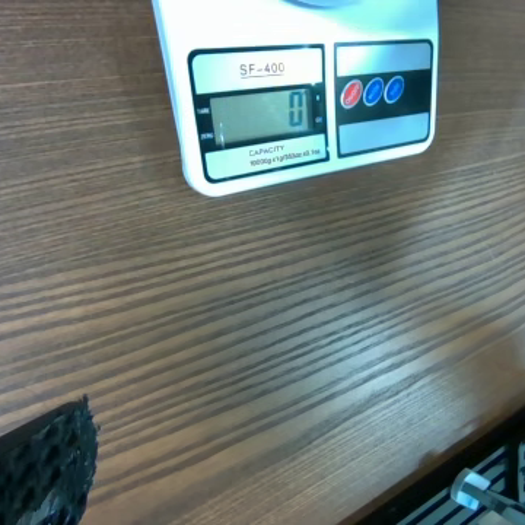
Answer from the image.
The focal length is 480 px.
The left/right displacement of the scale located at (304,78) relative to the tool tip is 10 mm left.
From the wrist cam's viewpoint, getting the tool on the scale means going up.
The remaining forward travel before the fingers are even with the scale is 165 mm.
